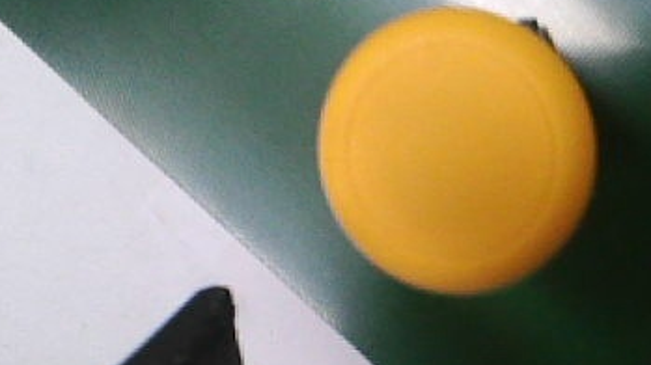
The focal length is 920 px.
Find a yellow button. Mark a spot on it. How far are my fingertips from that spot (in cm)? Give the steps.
Where the fingertips would meet: pixel (465, 351), depth ≈ 11.7 cm
Yellow button: pixel (457, 138), depth ≈ 12.0 cm
Forward = object depth - fingertip depth = 12.0 - 11.7 = 0.3 cm
Right of the fingertips ≈ -0.1 cm
Down from the fingertips ≈ -2.7 cm
Straight-line distance = √(forward² + right² + down²) = √(0.3² + (-0.1)² + (-2.7)²) = 2.7 cm
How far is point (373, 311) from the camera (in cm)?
20.2
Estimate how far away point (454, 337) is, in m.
0.20
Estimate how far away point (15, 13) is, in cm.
21.6
